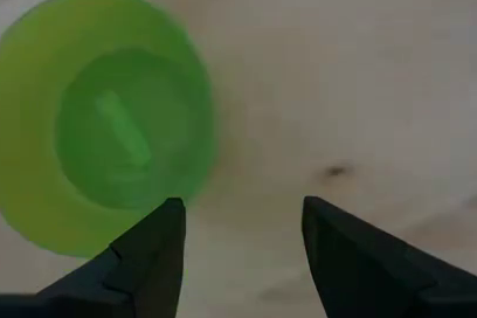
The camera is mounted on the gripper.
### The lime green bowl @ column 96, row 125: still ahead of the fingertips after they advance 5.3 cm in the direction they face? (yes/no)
Yes

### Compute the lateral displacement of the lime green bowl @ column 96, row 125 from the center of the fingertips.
Left by 7.4 cm

